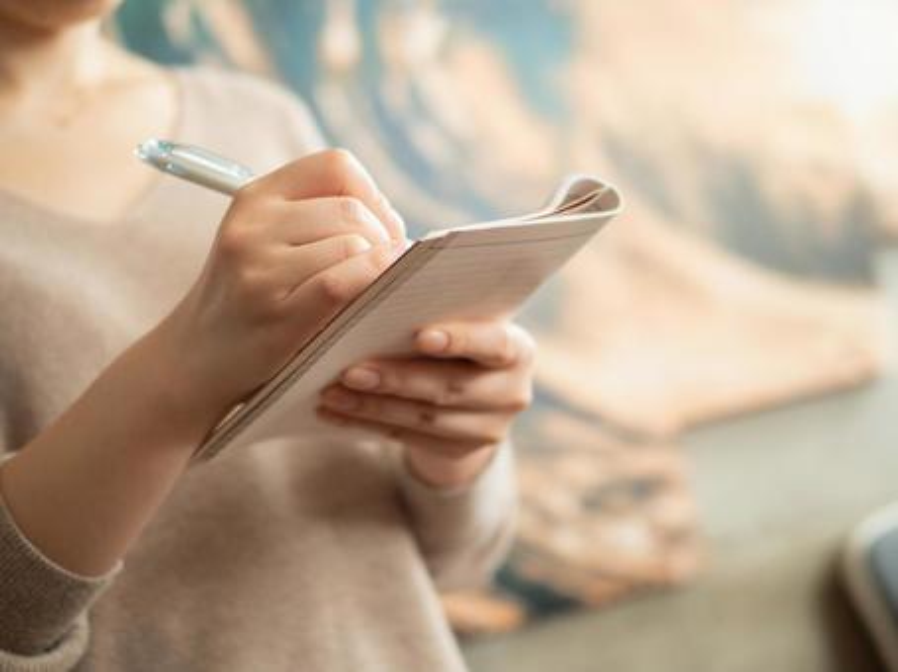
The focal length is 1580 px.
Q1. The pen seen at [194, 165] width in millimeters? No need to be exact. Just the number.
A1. 14

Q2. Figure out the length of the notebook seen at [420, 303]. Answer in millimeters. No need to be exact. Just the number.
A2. 198

